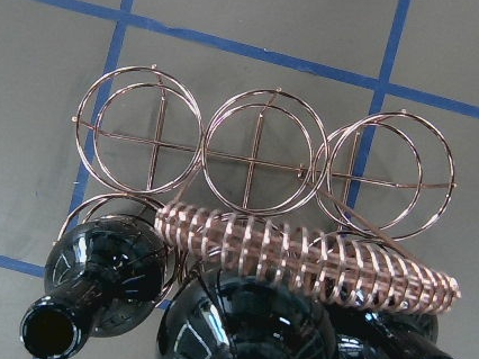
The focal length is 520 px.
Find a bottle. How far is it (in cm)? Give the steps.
Location: (106, 266)
Endpoints: (45, 269), (149, 313)
Size in pixels = √((149 − 45)² + (313 − 269)²) = 113 px
Real size ≈ 6.7 cm
Distance from the camera = focal length × real size / size in pixels = 520 × 6.7 / 113 = 30.8 cm
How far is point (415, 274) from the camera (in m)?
0.152
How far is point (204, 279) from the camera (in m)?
0.204
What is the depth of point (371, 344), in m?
0.281
